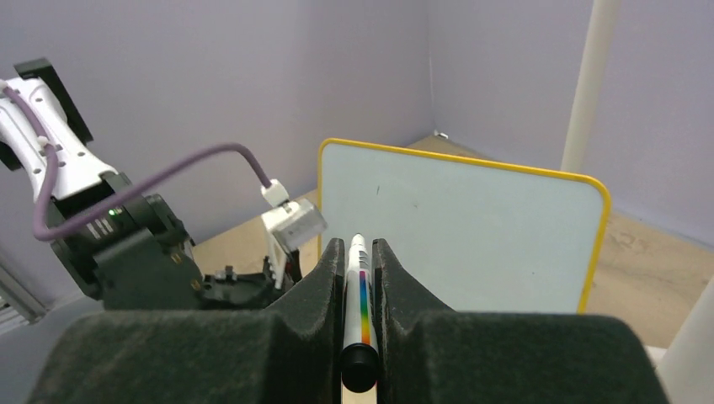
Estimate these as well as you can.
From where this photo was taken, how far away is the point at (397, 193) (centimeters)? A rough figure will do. 44 cm.
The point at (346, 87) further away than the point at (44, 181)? Yes.
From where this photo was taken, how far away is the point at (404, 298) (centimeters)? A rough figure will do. 9 cm.
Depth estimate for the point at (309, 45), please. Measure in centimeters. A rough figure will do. 80 cm.
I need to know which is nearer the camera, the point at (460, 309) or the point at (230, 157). The point at (460, 309).
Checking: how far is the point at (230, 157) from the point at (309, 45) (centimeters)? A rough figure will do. 30 cm.
